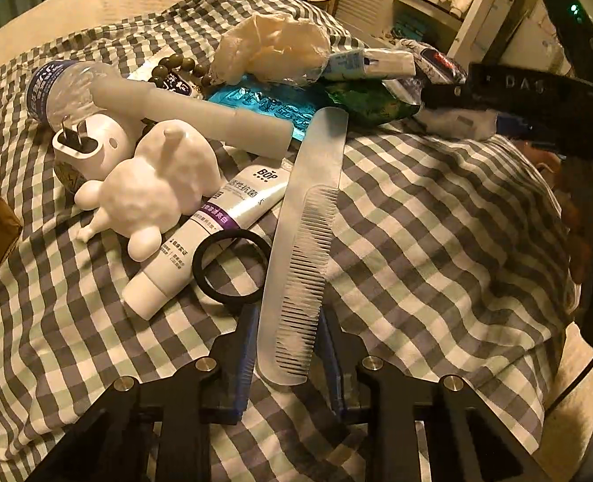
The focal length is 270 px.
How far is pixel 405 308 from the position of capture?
120 mm

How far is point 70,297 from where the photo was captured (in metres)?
0.099

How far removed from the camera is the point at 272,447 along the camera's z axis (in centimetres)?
9.1

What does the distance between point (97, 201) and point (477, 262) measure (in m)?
0.193

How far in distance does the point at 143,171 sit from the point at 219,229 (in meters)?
0.047

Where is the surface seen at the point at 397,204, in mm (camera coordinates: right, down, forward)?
(53, -19, 136)

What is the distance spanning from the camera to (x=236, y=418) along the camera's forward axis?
0.208 ft

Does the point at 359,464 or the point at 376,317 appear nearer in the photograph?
the point at 359,464

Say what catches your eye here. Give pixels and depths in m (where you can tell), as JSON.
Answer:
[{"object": "green snack packet", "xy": [367, 102], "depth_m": 0.157}, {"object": "black ring", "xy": [230, 267]}, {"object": "toothpaste tube", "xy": [207, 231], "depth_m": 0.124}, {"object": "pack", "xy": [435, 60], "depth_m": 0.173}, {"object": "white tube", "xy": [190, 112], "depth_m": 0.132}, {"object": "water bottle", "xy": [57, 86]}]

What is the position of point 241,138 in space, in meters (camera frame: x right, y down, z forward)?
(-0.030, -0.057, 0.143)

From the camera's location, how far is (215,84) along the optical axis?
0.587ft

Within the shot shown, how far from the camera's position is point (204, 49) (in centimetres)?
20.8

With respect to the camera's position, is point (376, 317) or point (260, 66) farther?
point (260, 66)

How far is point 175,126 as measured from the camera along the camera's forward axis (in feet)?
0.366

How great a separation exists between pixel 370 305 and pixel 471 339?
0.187ft

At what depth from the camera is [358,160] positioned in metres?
0.152

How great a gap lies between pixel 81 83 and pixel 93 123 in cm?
5.5
